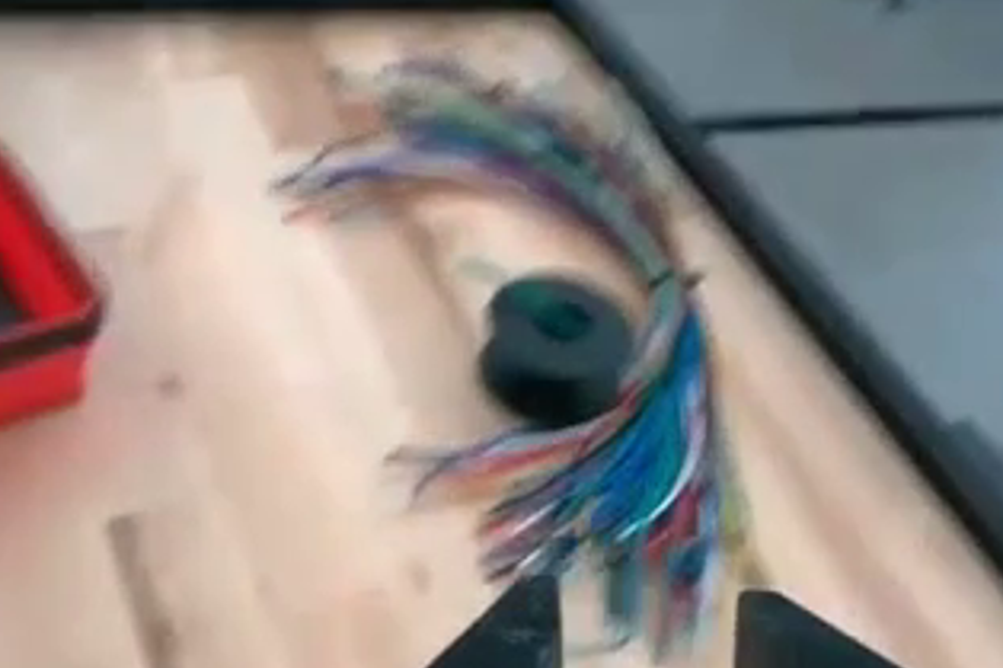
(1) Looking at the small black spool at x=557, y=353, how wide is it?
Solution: About 62 mm.
